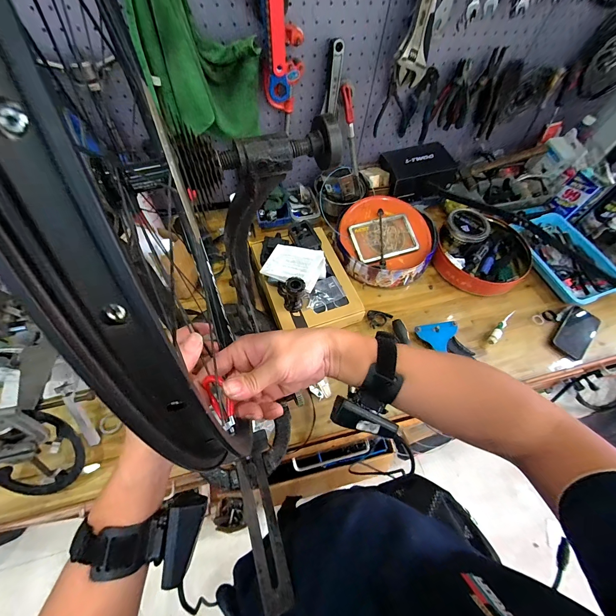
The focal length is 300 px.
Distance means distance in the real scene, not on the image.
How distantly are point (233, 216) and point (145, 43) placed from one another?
0.477m

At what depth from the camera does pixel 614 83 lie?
0.872 metres

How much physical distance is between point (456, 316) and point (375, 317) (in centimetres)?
22.8

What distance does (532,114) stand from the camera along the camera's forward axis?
934 mm

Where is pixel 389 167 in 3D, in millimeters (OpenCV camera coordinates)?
(267, -462, 976)

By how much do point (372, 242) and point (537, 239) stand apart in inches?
22.47

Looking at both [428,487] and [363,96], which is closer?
[428,487]

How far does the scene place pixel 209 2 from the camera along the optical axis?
0.593m

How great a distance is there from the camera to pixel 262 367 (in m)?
0.278

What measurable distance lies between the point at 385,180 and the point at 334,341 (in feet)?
2.678

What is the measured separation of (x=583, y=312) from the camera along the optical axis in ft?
2.836

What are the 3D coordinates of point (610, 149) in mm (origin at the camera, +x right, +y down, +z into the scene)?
(992, -520, 973)

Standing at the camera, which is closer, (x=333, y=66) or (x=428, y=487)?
(x=428, y=487)

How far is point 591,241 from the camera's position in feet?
3.303

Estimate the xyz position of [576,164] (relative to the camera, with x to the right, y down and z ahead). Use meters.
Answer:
(0.900, -0.482, 0.996)

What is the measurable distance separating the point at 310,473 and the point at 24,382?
0.724 m

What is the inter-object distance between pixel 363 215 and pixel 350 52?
389mm

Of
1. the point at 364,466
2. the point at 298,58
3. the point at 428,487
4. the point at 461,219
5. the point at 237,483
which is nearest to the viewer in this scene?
the point at 237,483

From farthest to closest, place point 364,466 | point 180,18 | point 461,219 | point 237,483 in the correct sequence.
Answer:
point 461,219
point 364,466
point 180,18
point 237,483

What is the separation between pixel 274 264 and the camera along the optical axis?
77.5 cm

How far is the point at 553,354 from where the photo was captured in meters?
0.825

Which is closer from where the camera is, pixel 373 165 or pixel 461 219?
pixel 461 219

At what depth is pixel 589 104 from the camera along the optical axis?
0.933 metres
